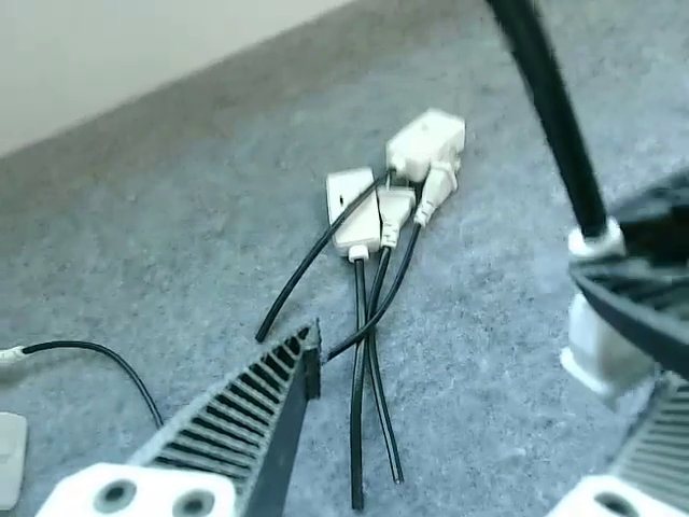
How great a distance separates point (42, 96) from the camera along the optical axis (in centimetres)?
40.4

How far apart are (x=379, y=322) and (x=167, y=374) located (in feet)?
0.416

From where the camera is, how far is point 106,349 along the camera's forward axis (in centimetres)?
29.8

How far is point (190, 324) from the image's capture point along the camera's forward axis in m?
0.297

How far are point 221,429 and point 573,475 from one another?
0.189 m

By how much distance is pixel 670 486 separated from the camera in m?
0.073

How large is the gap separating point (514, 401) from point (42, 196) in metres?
0.378

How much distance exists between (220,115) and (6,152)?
0.199 m

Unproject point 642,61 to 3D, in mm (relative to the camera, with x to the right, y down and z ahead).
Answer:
(201, -132, 328)

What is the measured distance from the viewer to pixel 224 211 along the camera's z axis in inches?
13.37

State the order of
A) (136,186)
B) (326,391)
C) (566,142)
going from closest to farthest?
(566,142) < (326,391) < (136,186)

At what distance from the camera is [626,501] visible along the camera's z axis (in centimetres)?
6.6

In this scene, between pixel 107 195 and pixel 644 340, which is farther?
pixel 107 195

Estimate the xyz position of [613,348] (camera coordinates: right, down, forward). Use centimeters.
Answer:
(5.4, 1.8, 9.8)

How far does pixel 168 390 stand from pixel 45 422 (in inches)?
3.04

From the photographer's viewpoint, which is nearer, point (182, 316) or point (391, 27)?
point (182, 316)

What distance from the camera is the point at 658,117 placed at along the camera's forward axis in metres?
0.302

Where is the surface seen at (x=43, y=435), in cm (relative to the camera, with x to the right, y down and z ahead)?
(-17.3, 10.2, 28.0)

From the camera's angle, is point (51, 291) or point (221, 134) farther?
point (221, 134)

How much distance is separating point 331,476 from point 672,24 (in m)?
0.375

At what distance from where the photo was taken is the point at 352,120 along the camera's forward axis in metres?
0.360

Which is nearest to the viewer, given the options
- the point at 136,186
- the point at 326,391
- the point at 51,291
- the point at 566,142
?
the point at 566,142

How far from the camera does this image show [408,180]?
1.001 feet
